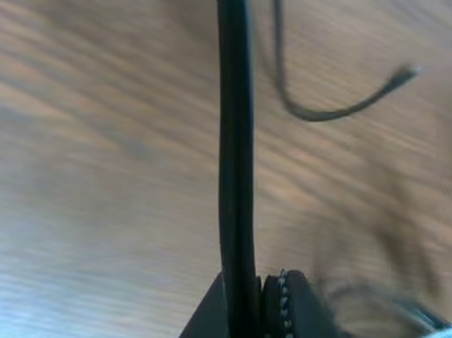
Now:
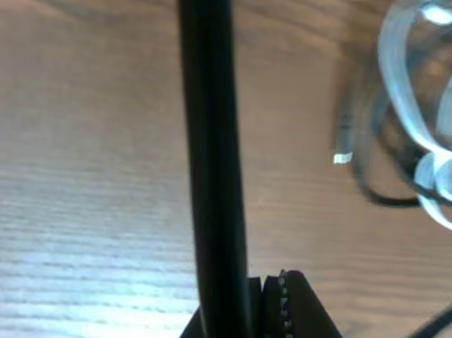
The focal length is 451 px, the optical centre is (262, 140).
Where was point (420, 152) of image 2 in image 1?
hidden
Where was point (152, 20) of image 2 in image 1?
[61, 125]
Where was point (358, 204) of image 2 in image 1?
hidden
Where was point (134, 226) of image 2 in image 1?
out of view
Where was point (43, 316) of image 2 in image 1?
out of view
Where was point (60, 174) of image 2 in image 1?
out of view
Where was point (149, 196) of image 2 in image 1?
[14, 297]
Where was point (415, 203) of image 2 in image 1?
out of view
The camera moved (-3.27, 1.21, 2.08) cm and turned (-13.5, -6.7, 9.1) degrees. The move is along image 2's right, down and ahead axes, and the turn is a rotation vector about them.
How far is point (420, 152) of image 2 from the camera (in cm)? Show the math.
Same point in image 1: hidden, so can't triangulate
Depth by eye ≈ 32.0 cm
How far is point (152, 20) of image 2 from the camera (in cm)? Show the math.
Same point in image 1: (61, 125)
Lens distortion: small
With the camera's turn undone = (61, 125) rotated by (13.5, 6.7, -9.1) degrees = (109, 47)
Shift in x = 109 − 152 = -43 px
Pixels from centre = 109 − 262 = -153 px
Depth = (focal length × move right − pixels from centre × move ahead) ÷ shift = (451 × (-3.27) − (-153) × 2.08) ÷ (-43) = (-1474.77 − (-318.24)) ÷ (-43) = -1156.53 ÷ (-43) = 26.9 cm
